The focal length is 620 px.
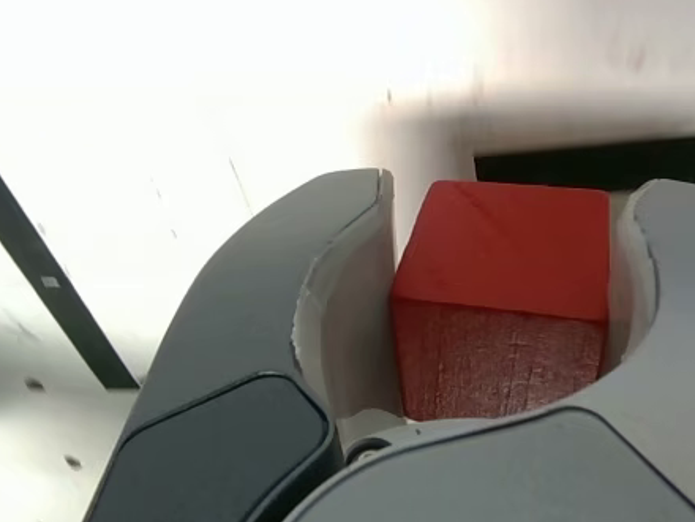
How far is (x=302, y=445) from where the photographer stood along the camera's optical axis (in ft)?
0.222

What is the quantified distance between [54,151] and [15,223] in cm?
4.5

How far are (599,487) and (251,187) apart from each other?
0.562ft

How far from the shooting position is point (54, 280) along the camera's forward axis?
26.2 cm

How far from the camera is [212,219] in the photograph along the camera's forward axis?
0.223 m

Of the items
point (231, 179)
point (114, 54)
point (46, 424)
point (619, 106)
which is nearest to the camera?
point (619, 106)

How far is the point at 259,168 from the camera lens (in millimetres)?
204

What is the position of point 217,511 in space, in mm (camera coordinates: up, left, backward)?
(-25, 13, -63)

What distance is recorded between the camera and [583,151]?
176mm

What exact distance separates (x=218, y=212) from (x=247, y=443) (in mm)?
159

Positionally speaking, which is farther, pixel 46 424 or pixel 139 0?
pixel 46 424

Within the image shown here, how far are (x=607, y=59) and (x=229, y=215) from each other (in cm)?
13.2

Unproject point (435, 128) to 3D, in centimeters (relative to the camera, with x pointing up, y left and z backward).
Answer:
(3.9, -2.6, -18.2)

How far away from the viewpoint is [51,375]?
12.10 inches

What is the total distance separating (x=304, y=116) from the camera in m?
0.189

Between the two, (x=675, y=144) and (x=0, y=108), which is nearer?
(x=675, y=144)

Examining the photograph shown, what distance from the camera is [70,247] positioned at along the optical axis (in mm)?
247
